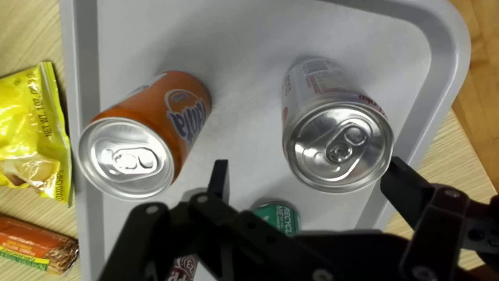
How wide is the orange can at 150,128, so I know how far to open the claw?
Around 0.054 m
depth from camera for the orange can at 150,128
Around 0.150 m
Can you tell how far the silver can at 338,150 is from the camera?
Around 0.146 m
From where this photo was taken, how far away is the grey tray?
Around 0.229 m
